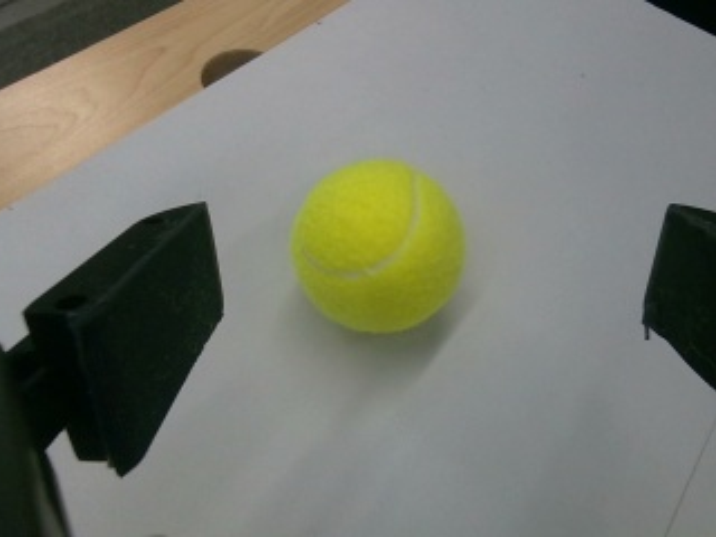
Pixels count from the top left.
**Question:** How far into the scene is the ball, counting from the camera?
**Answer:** 160 millimetres

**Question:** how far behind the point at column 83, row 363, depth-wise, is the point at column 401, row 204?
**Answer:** 98 millimetres

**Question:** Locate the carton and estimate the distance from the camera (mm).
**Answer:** There isn't a carton in this view.

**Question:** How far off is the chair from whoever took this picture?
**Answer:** This photo doesn't show any chair.

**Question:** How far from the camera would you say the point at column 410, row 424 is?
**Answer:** 188 millimetres

